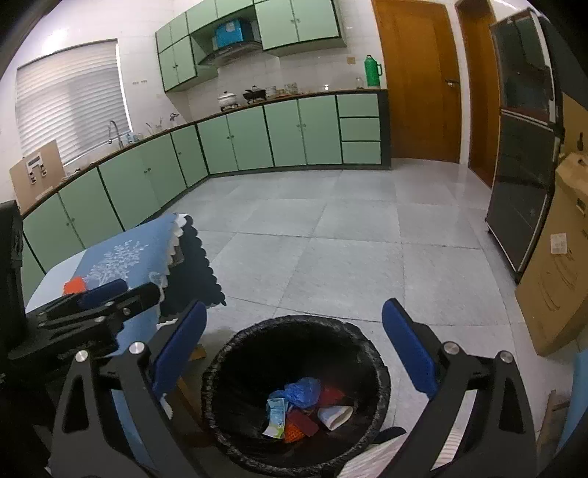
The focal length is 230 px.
Input: Is the crumpled blue plastic bag @ (300,391) less than 0.22m away from where the picture was taken?
Output: nope
Input: What's the camera depth reading for the white paper cup @ (336,416) (meters)? Leave out the unit.
Output: 0.42
Input: How far is point (487,205) from me, looking through this camera (meters)? Leave out the unit.
Output: 1.21
Input: Report the depth value at point (290,67). Answer in meters. Leave out the unit.
Output: 2.01
Input: hey which is further back, point (260,189) or point (171,229)
Output: point (260,189)
